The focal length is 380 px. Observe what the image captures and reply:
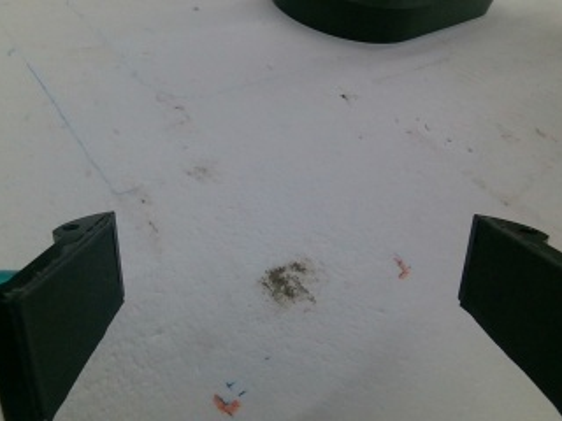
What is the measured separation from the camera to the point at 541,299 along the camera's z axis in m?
0.080

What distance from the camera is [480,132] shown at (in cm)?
27.6

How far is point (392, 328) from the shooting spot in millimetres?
160

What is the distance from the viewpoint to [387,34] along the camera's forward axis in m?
0.334

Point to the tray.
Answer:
(380,16)

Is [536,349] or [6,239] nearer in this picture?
[536,349]

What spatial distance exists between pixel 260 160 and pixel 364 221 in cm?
6.4

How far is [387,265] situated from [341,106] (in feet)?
0.417

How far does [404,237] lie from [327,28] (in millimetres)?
218

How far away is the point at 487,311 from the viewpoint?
9.5cm

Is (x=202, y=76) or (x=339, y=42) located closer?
(x=202, y=76)

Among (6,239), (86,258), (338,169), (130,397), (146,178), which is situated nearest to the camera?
(86,258)

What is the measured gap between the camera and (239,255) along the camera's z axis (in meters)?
0.167

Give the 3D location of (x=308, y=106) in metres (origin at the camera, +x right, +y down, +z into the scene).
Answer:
(0.018, -0.069, 0.255)

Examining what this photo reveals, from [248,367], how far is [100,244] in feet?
0.260

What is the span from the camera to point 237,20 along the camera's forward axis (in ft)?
1.051

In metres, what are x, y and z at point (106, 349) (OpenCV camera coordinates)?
(-0.062, 0.049, 0.130)

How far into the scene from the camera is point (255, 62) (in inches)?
11.00
